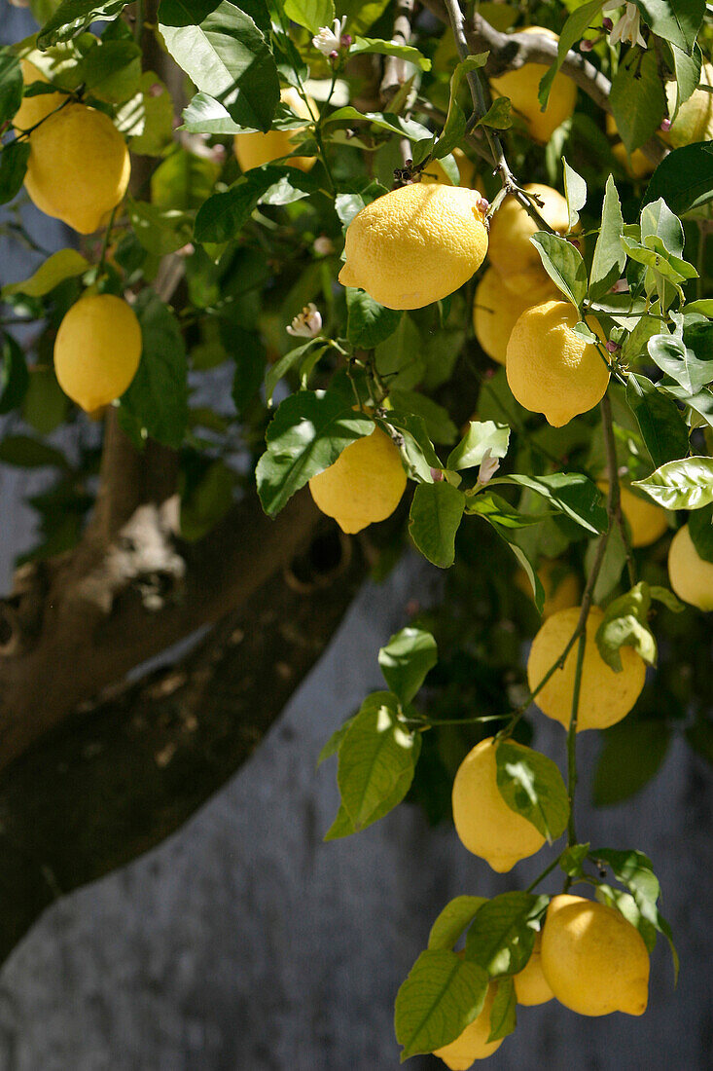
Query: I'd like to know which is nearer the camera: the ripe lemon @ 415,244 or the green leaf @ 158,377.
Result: The ripe lemon
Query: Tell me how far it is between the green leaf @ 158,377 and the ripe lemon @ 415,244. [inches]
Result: About 17 inches
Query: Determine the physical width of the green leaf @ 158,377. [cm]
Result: About 4 centimeters
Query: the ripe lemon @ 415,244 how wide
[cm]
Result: About 6 centimeters
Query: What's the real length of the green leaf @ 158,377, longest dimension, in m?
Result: About 0.11 meters
